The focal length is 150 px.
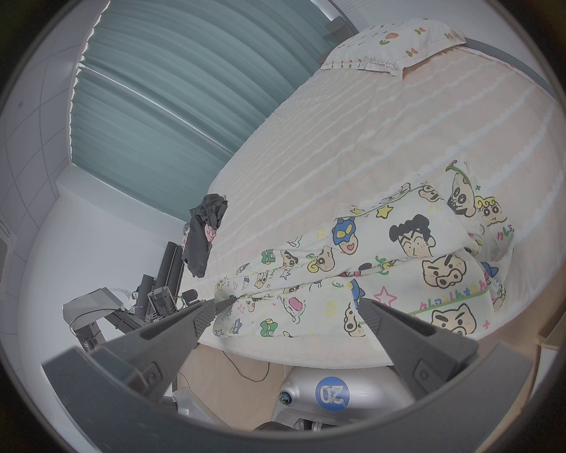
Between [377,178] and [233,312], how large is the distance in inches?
16.87

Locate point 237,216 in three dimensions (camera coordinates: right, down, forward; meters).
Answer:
(-0.182, -0.043, 0.603)

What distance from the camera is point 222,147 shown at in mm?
1544

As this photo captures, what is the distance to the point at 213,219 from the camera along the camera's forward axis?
2.496 feet

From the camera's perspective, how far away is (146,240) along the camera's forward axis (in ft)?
6.262

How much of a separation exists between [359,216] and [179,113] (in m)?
1.897

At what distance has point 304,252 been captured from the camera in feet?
0.854

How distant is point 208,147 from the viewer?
4.993 feet

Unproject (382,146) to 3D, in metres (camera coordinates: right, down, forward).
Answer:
(0.194, -0.157, 0.243)

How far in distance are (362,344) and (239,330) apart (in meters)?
0.262

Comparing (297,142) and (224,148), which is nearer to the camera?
(297,142)

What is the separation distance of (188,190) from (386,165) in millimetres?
2369

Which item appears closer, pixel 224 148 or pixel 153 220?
pixel 224 148

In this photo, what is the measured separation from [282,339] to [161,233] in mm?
2757

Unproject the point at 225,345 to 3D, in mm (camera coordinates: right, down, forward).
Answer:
(-164, 337, 352)

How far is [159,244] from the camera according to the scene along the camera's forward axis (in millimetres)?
2054

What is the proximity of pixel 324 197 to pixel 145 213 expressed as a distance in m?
2.899

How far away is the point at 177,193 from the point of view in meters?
1.974

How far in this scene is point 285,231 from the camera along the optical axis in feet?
1.171

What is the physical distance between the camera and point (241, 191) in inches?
27.68

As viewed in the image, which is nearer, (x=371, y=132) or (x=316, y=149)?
(x=371, y=132)

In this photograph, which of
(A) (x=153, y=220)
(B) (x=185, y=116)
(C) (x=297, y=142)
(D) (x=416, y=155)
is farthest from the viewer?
(A) (x=153, y=220)

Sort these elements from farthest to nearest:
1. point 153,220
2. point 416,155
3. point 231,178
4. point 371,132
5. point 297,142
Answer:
point 153,220 → point 231,178 → point 297,142 → point 371,132 → point 416,155
